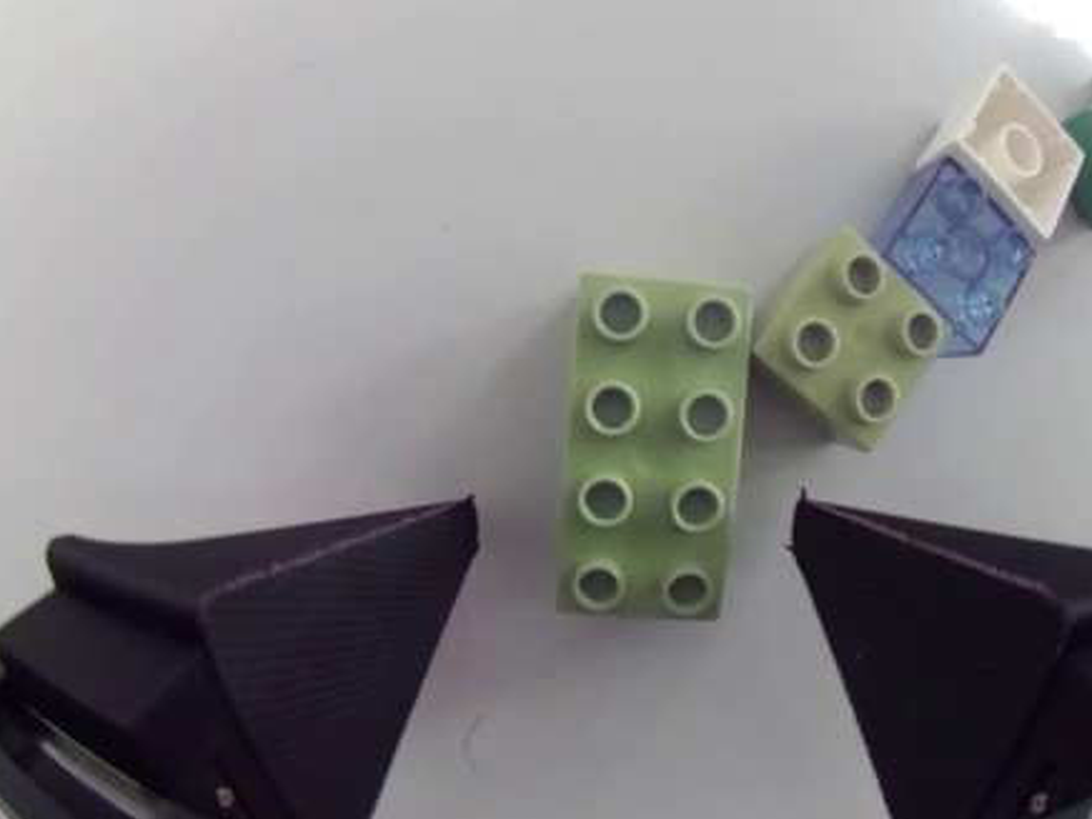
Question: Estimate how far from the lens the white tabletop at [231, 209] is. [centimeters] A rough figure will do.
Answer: Roughly 12 centimeters from the viewpoint.

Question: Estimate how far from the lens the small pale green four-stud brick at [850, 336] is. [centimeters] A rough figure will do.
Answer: Roughly 10 centimeters from the viewpoint.

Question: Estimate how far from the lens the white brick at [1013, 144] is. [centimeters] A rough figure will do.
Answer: Roughly 10 centimeters from the viewpoint.

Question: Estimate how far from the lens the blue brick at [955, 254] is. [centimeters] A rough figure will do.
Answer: Roughly 10 centimeters from the viewpoint.

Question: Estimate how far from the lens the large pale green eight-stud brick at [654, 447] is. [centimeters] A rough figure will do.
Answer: Roughly 10 centimeters from the viewpoint.

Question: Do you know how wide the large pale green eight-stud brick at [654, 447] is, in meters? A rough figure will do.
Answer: 0.03 meters

